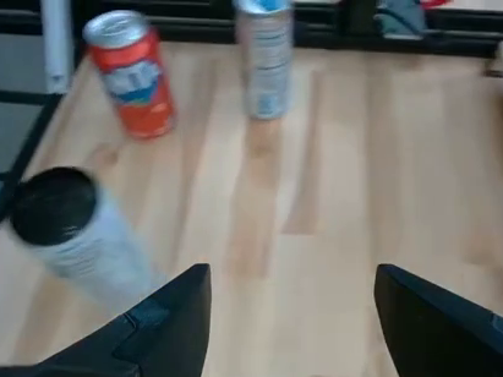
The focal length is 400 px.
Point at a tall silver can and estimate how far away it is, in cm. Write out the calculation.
Position in the image: (272, 53)
Opposite edges: (241, 59), (290, 59)
Apparent size = 290 − 241 = 49 px
Real size ≈ 4.9 cm
Depth = focal length × real size / apparent size = 400 × 4.9 / 49 = 40.0 cm
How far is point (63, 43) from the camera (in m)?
0.482
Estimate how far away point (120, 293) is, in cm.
28.4
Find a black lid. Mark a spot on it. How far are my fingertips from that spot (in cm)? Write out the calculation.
Where the fingertips would meet: pixel (303, 284), depth ≈ 10.9 cm
Black lid: pixel (54, 202), depth ≈ 22.7 cm
Ahead = object depth − fingertip depth = 22.7 − 10.9 = 11.8 cm
Right of the fingertips ≈ -13.2 cm
Down from the fingertips ≈ -2.6 cm
Distance = √(ahead² + right² + down²) = √(11.8² + (-13.2)² + (-2.6)²) = 17.9 cm
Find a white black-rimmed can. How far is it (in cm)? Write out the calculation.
Position in the image: (70, 225)
Opposite edges: (51, 270), (118, 209)
Apparent size = √((118 − 51)² + (270 − 209)²) = 91 px
Real size ≈ 5.2 cm
Depth = focal length × real size / apparent size = 400 × 5.2 / 91 = 22.9 cm
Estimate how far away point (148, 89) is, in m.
0.390
